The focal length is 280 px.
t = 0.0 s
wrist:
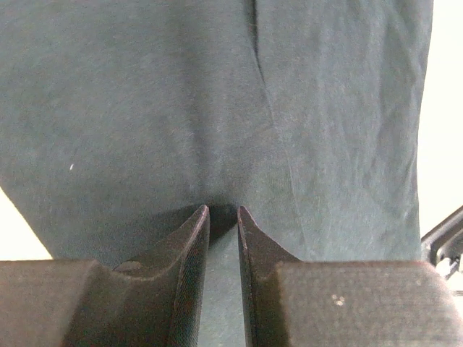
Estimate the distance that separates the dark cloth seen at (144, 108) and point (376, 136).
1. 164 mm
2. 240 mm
1
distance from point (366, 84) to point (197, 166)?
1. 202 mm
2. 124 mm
2
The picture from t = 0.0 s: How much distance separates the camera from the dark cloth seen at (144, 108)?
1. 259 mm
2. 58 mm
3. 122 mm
3
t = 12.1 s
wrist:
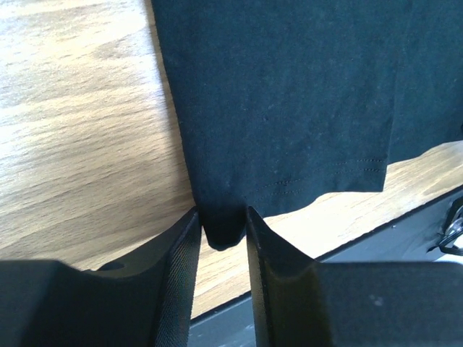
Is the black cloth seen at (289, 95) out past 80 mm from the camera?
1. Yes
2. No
1
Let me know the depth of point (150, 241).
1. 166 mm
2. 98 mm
2
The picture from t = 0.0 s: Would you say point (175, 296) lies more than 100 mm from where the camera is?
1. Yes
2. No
2
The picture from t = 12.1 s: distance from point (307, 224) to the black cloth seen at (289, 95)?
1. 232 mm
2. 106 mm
2
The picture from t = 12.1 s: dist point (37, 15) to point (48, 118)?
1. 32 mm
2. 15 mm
1
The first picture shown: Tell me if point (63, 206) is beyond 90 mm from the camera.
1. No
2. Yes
2
